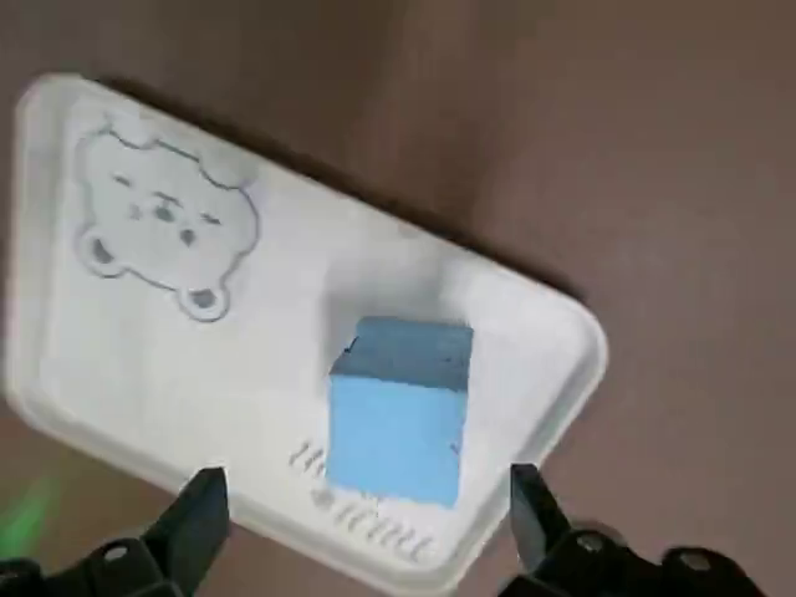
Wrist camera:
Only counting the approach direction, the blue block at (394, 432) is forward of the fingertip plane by 5.4 centimeters.
